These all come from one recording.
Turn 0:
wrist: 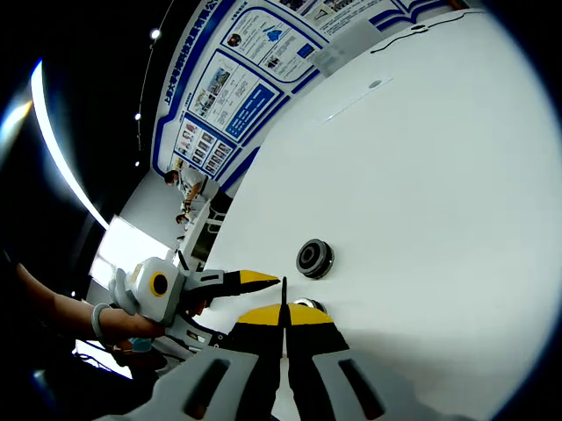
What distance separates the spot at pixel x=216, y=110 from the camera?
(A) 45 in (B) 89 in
(B)
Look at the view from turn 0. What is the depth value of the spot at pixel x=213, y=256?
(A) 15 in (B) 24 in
(B)
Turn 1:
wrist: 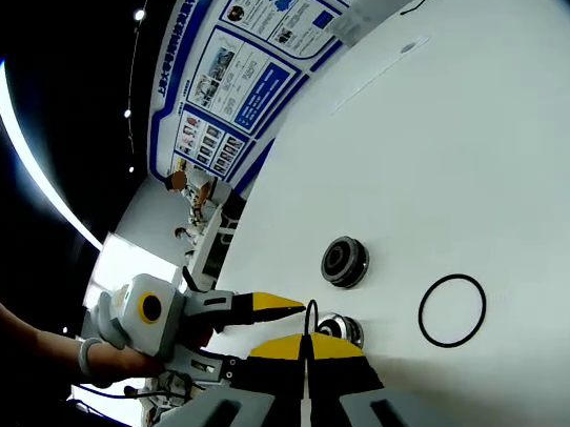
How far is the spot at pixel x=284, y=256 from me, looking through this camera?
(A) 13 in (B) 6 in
(A)
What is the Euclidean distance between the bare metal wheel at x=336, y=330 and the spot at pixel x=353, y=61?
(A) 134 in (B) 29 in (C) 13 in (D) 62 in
(B)
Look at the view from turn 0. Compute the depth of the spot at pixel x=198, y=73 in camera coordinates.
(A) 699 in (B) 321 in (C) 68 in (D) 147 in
(C)
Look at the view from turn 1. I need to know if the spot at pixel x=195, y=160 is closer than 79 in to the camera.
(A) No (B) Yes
(A)
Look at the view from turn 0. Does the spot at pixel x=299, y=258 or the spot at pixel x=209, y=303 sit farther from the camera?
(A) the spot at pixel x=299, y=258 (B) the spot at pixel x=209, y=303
(B)
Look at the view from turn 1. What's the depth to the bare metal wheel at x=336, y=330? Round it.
5 in.
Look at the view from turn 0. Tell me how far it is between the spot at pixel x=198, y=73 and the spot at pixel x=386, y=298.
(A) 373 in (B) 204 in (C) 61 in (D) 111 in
(D)
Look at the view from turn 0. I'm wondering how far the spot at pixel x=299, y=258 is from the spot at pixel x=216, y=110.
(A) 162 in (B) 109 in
(B)
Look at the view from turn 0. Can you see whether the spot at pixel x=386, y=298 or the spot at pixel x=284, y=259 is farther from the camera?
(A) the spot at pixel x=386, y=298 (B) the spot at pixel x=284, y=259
(B)
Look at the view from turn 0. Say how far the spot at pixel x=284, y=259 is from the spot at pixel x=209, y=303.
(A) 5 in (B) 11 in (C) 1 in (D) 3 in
(B)
